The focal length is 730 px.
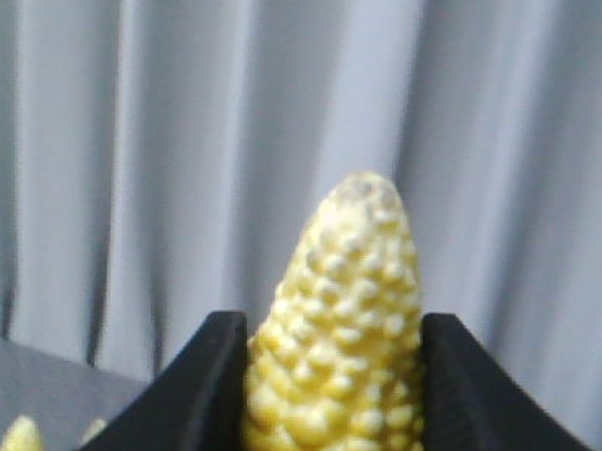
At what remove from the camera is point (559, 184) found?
24.60 inches

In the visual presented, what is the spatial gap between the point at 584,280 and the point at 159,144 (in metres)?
0.45

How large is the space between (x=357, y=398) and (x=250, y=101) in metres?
0.63

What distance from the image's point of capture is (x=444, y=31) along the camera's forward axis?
24.46 inches

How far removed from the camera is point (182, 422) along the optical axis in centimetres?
8.4

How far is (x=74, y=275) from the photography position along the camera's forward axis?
0.88 meters

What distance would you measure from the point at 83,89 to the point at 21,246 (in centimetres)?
22.7

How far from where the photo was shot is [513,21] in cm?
59.5

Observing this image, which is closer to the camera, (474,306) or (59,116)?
(474,306)

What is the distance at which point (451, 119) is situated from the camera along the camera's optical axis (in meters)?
0.64

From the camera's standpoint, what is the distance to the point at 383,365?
98mm

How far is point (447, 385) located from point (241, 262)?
682 millimetres

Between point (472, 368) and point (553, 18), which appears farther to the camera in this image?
point (553, 18)

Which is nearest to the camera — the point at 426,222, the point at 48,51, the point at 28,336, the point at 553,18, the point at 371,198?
the point at 371,198

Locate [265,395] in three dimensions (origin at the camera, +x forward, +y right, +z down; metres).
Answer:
(0.090, -0.004, 0.021)

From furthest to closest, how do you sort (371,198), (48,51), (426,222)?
(48,51) > (426,222) > (371,198)

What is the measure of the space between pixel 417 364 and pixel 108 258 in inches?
31.73

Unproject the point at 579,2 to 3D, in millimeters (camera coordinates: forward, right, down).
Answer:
(568, 222, -179)

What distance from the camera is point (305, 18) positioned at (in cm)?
67.1

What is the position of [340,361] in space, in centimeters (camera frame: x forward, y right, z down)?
(9.6, 0.5, 1.8)

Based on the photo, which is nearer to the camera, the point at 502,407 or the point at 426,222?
the point at 502,407

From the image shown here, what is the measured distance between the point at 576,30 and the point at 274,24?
0.27 meters

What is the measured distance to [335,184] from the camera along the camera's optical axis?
2.314 feet
